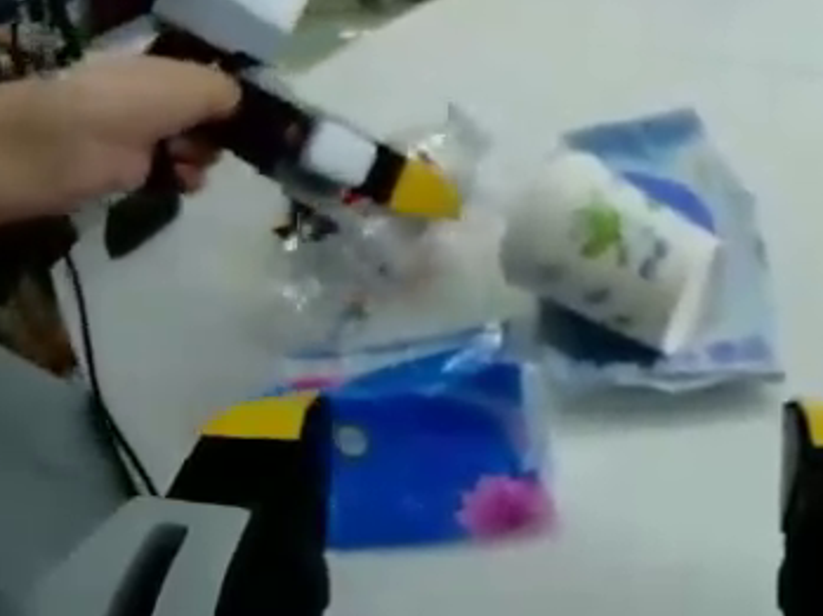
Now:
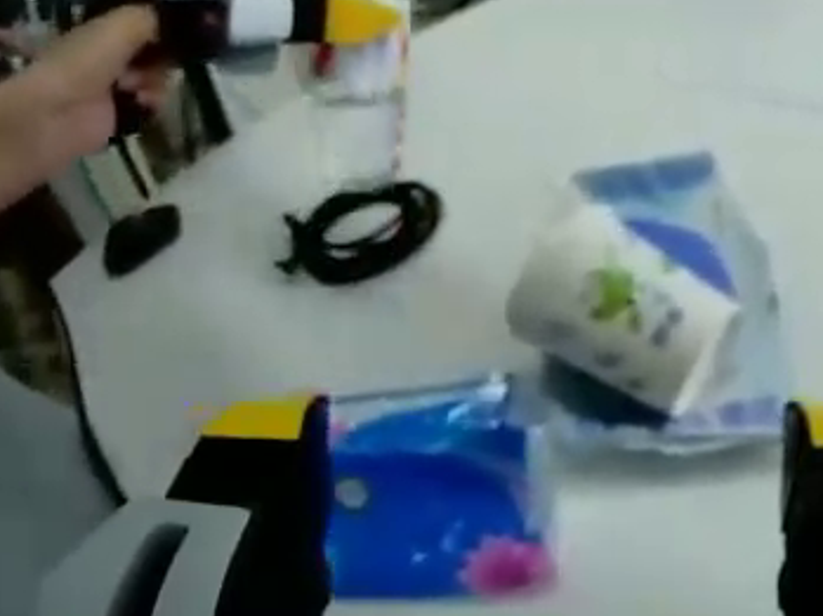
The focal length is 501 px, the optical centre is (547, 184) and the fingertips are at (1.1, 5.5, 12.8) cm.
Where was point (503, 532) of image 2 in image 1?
[499, 471]
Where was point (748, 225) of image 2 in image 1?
[734, 178]
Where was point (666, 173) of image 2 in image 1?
[652, 129]
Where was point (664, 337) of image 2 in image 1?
[650, 271]
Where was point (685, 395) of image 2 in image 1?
[673, 330]
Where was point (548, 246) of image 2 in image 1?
[537, 191]
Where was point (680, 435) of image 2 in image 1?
[670, 372]
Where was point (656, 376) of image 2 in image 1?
[644, 310]
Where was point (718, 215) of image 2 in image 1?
[704, 169]
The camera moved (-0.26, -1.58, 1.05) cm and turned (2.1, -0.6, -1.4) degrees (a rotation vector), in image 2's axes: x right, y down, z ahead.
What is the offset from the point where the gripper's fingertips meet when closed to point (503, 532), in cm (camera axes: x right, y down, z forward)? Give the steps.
Same point in image 1: (499, 471)
Lens distortion: too large to triangulate
Depth: about 15.6 cm
Right of the camera: about -1.7 cm
Down from the camera: about 13.2 cm
Offset = (right, down, depth) - fingertips = (-1.7, 13.2, 15.6) - (1.1, 5.5, 12.8) = (-2.8, 7.7, 2.8) cm
Between the fingers? no
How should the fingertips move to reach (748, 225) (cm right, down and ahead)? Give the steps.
Same point in image 1: (734, 178)
Lens distortion: too large to triangulate
Depth: about 28.7 cm
Right of the camera: about 12.2 cm
Down from the camera: about 2.5 cm
Offset = (right, down, depth) - fingertips = (12.2, 2.5, 28.7) - (1.1, 5.5, 12.8) = (11.1, -3.0, 15.9) cm
Between the fingers? no
